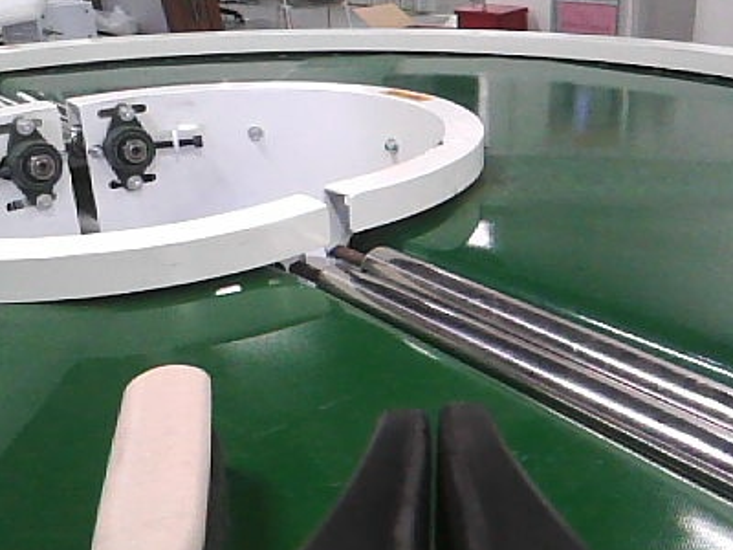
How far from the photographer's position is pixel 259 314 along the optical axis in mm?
603

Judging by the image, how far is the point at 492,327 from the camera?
571 mm

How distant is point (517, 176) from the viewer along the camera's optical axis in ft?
2.87

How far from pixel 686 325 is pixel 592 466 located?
0.568 feet

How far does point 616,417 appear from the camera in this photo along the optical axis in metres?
0.47

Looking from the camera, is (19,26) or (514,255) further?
(19,26)

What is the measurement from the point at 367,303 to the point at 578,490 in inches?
9.52

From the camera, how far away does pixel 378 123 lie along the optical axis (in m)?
1.09

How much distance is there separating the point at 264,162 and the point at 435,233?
1.607 feet

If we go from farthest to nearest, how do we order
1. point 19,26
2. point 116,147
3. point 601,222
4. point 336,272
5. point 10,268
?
point 19,26 → point 116,147 → point 601,222 → point 336,272 → point 10,268

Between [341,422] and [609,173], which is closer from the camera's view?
[341,422]

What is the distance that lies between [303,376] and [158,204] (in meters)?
0.71

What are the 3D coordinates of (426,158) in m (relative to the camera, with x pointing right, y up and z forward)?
(0.053, 0.104, 0.797)

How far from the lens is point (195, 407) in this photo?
384 millimetres

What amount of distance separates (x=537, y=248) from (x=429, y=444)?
23.43 inches

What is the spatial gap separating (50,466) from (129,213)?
2.433 feet

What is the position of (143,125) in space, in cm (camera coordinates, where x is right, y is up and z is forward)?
(-27.5, 18.6, 114.2)

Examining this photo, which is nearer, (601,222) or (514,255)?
(514,255)

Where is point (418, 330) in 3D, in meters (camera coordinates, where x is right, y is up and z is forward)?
(0.033, -0.035, 0.573)

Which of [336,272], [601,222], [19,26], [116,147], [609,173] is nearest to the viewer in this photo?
[336,272]

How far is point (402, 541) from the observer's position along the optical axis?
0.284 ft

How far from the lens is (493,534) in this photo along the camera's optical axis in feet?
0.28

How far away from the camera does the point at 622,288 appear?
61.6 centimetres
